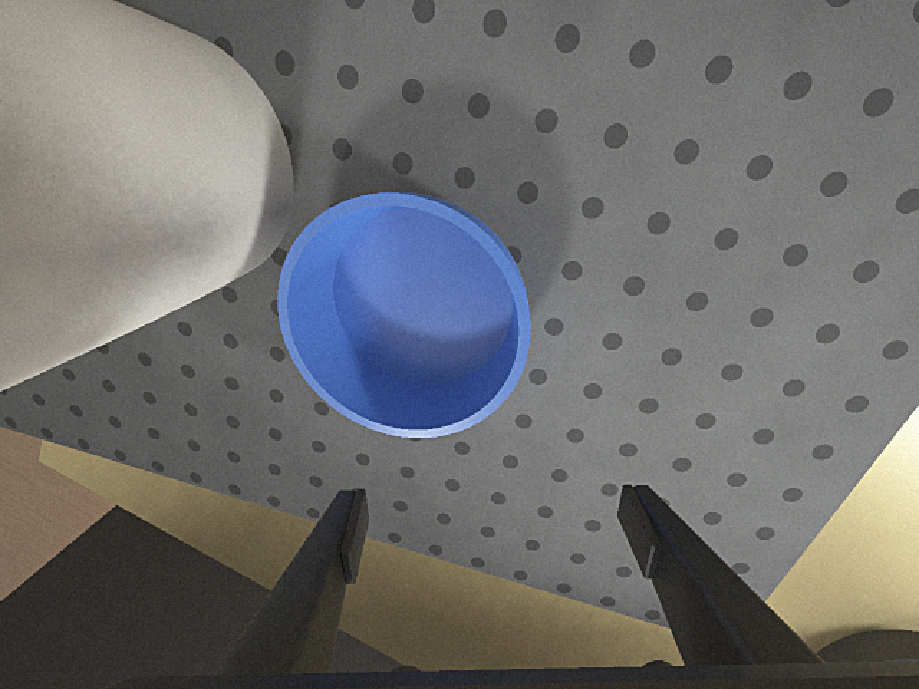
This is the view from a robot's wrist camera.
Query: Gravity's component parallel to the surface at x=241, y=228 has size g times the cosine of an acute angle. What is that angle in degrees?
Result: 2°
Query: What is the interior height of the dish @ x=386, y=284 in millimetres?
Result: 37 millimeters
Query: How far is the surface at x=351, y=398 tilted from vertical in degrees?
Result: 4°
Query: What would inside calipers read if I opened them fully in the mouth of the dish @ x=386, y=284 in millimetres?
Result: 106 millimeters
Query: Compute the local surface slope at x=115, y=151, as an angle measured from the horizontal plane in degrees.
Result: 89°
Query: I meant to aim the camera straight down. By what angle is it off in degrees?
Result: 26°
